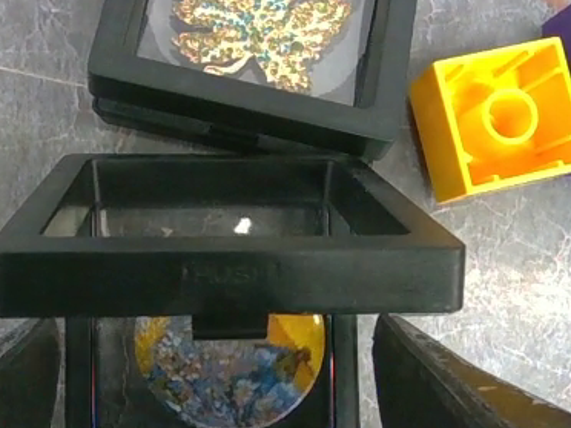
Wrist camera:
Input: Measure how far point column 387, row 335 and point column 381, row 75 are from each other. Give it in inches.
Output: 2.3
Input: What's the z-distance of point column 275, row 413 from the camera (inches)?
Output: 5.9
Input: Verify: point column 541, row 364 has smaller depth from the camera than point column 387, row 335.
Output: No.
